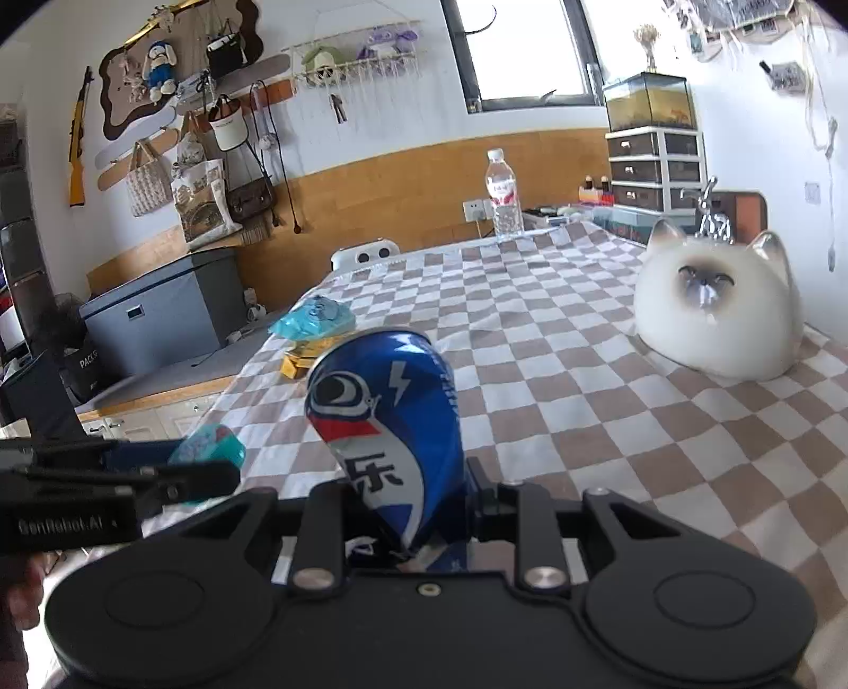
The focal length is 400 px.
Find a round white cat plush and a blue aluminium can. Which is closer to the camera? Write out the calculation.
Round white cat plush: at (716, 307), depth ≈ 24.3 cm
Blue aluminium can: at (381, 396), depth ≈ 9.4 cm
Comparison: 9.4 < 24.3
Closer: blue aluminium can
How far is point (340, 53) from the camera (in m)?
1.176
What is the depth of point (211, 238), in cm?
141.0
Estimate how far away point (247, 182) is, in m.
1.393
